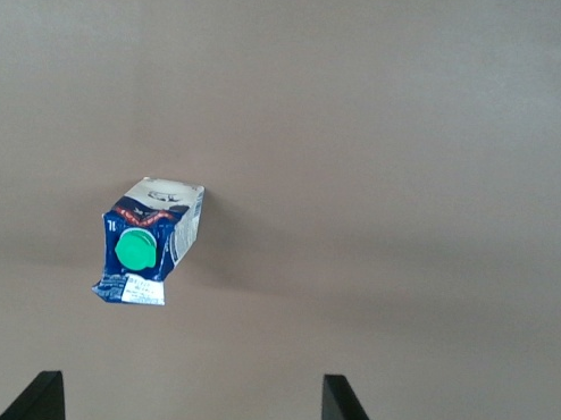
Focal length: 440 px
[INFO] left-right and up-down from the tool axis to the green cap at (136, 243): left by 5.9 centimetres, up by 2.3 centimetres
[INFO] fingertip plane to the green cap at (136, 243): 19.1 centimetres
